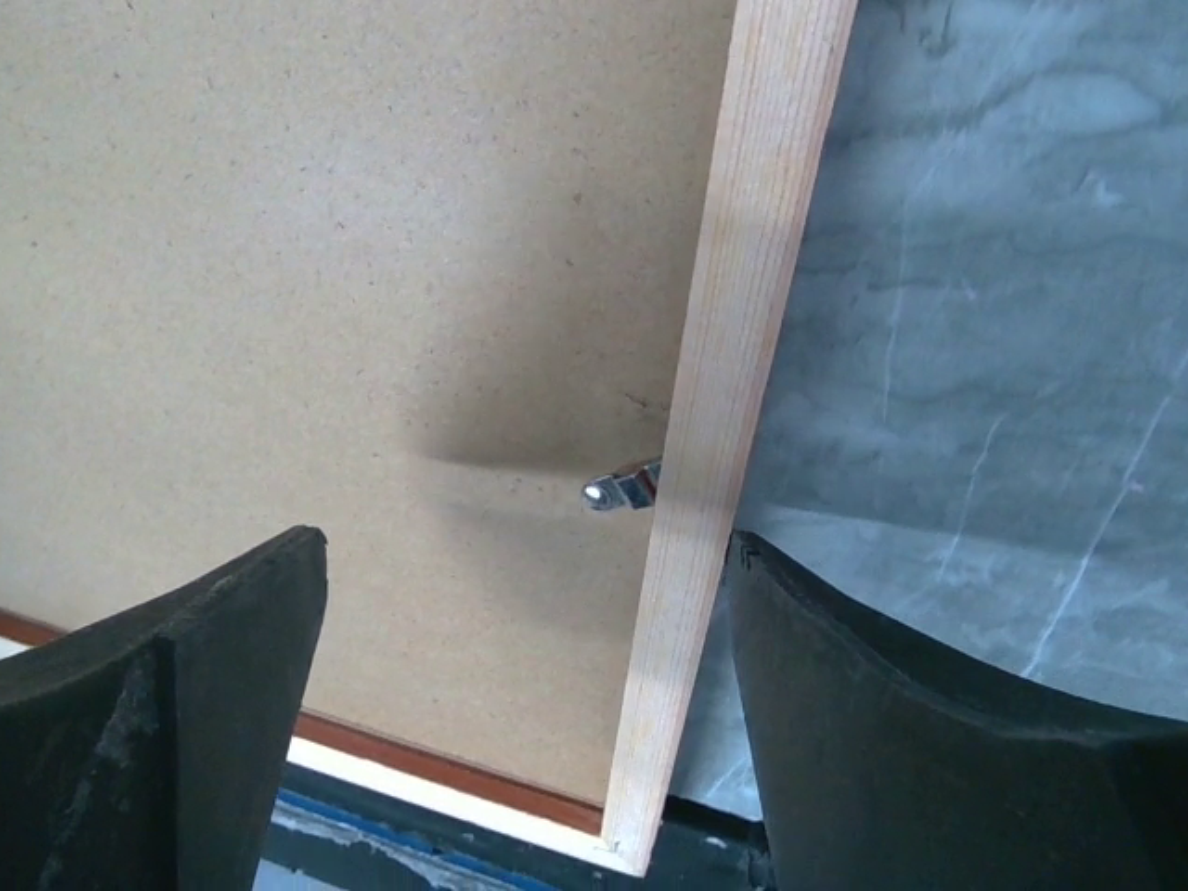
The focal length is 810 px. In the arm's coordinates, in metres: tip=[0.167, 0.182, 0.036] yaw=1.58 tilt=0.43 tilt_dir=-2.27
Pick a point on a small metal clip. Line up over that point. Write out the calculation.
Small metal clip: at (620, 490)
Going straight down, the gripper lands at: (562, 469)
Offset right in the picture ≈ 0.013 m
Offset up in the picture ≈ 0.000 m
Picture right, in the arm's axes = (cos(yaw), sin(yaw)) = (cos(1.58), sin(1.58)) = (-0.009, 1.000)
Picture up, in the arm's axes = (-sin(yaw), cos(yaw)) = (-1.000, -0.009)
Move = offset right × picture right + offset up × picture up = 0.013 × (-0.009, 1.000) + 0.000 × (-1.000, -0.009) = (0.000, 0.013) m
Goal = tip + move = (0.167, 0.182) + (0.000, 0.013) = (0.167, 0.195) m
Length of the move = √(0.000² + 0.013²) = 0.013 m
Lined up before the move (within 0.02 m)? 0.013 < 0.02, so yes
